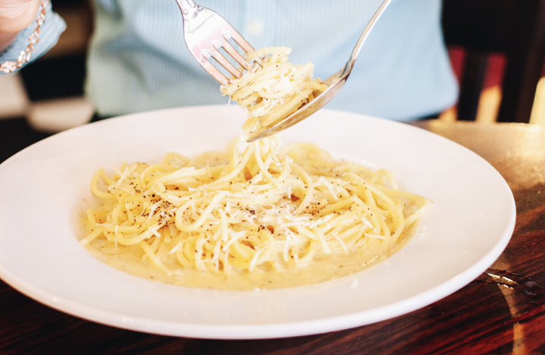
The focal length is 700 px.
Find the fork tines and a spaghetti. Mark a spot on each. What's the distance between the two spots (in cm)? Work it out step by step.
Fork tines: pixel (222, 59), depth ≈ 36.0 cm
Spaghetti: pixel (250, 206), depth ≈ 37.0 cm
Gap across the image ≈ 7.8 cm
Depth gap = 37.0 - 36.0 = 1.0 cm
Total distance = √(gap across the image² + depth gap²) = √(7.8² + 1.0²) = 7.9 cm
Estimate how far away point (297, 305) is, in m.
0.283
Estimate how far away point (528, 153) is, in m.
0.445
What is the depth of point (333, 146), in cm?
45.6
